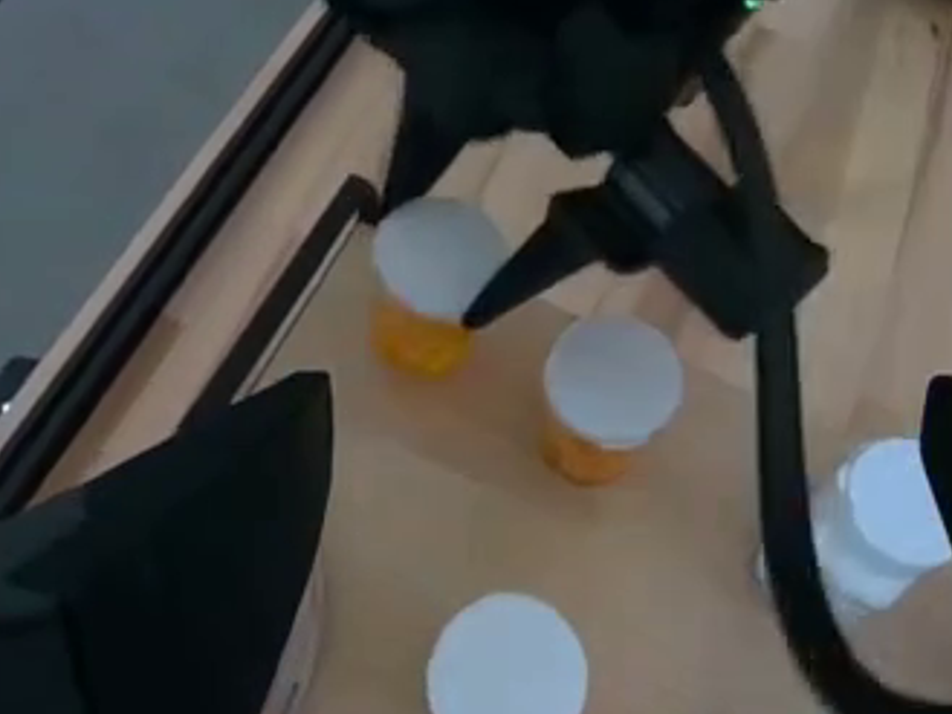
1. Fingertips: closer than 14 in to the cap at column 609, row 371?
yes
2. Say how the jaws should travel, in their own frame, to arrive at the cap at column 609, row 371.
0.2 in to the right / 3.3 in down / 7.3 in forward
